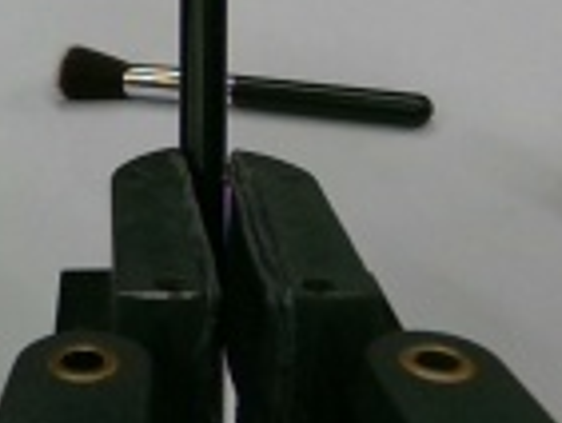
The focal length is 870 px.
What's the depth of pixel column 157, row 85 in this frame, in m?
Approximately 0.34 m
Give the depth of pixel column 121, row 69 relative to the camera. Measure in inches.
Approximately 14 in
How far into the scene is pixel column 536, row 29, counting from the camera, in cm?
Approximately 36 cm
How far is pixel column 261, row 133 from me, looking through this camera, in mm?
Approximately 330 mm
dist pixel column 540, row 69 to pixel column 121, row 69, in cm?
Approximately 16 cm
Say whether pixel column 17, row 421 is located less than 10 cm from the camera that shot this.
Yes
